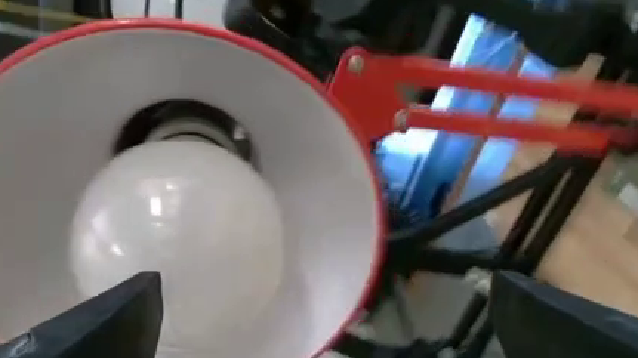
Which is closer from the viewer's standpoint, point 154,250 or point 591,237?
point 154,250

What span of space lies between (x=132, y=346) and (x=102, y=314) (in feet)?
0.038

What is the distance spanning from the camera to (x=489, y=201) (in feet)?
2.316

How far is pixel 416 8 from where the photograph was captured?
0.257 m

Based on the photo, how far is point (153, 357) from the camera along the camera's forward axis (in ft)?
0.313

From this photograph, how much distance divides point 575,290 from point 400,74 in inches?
23.05

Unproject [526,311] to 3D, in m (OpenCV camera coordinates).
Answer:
(0.040, 0.026, 0.093)

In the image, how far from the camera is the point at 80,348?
68 mm

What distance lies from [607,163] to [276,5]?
0.567 meters

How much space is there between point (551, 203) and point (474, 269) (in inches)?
6.02

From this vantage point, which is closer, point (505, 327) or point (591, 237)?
point (505, 327)

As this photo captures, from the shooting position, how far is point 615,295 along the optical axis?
0.636 m

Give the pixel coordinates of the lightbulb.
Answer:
(179, 237)

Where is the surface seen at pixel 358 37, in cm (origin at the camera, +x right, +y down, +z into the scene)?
(2.1, -7.7, 26.8)

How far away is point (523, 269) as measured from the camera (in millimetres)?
774

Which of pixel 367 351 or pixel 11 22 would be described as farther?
pixel 11 22

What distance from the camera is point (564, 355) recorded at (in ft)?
0.272

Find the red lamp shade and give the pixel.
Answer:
(320, 163)

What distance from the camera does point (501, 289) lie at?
4.07 inches
